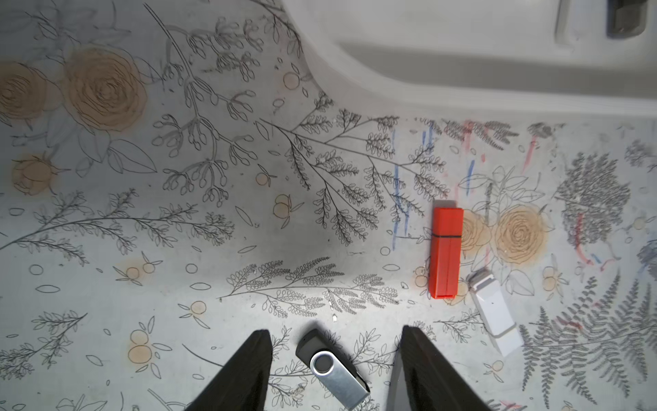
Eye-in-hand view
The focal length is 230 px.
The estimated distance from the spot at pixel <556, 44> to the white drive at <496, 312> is 165 millimeters.
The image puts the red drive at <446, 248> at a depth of 145 millimeters.
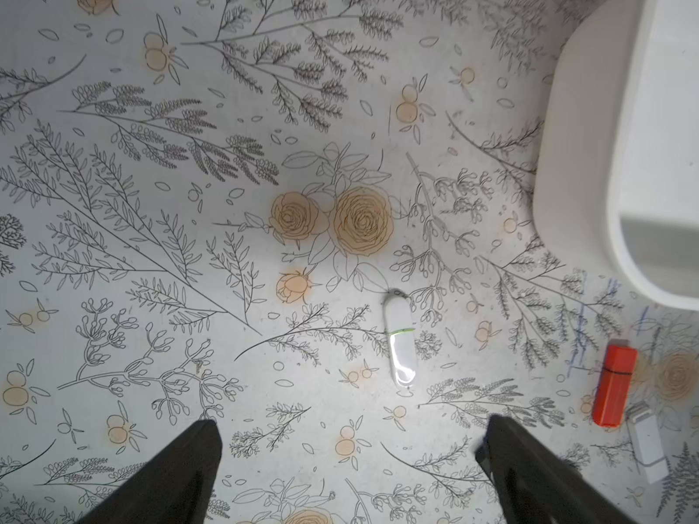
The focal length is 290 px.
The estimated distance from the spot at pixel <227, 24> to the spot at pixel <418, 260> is 163 millimeters.
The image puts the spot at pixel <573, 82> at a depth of 155 millimeters.
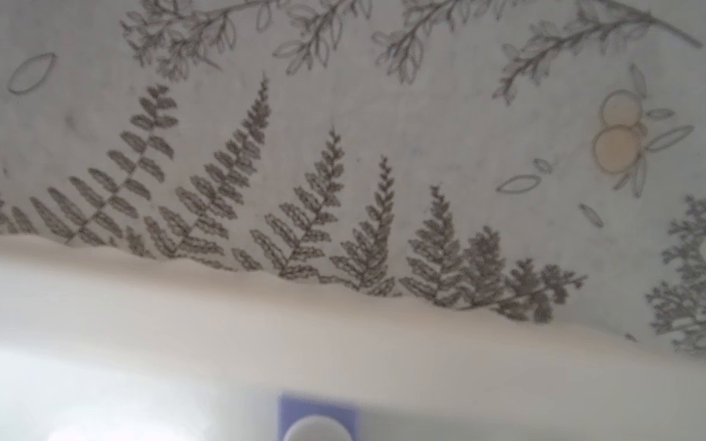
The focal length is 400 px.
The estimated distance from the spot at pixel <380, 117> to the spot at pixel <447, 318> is 45 millimeters.
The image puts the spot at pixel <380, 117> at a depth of 91 millimeters.
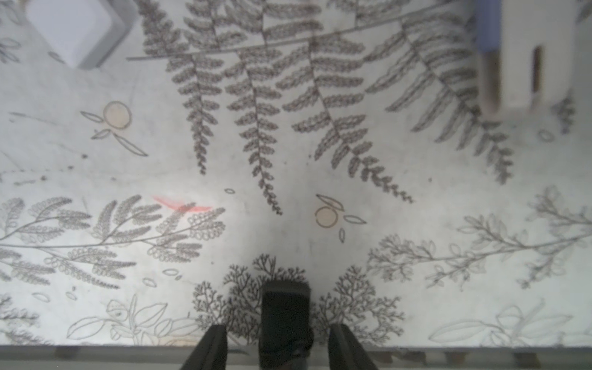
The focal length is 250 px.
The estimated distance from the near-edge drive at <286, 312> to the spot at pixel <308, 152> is 54 millimeters.
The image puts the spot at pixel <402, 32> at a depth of 73 millimeters.
